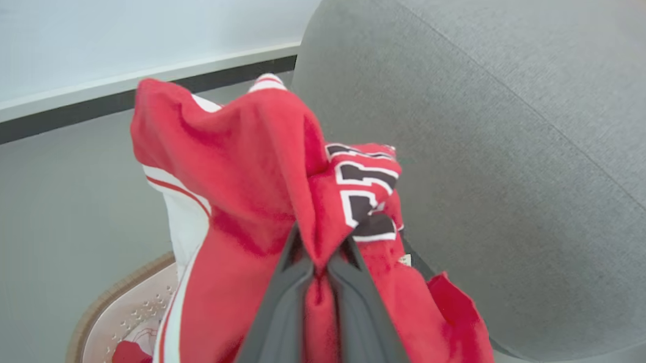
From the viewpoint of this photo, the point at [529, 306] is 12.7 in away.
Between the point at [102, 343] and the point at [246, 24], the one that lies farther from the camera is the point at [246, 24].
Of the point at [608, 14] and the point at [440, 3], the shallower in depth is the point at [440, 3].
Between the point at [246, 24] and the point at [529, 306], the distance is 25.9 in.
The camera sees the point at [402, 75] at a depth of 13.7 in.
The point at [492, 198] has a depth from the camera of 12.4 in.
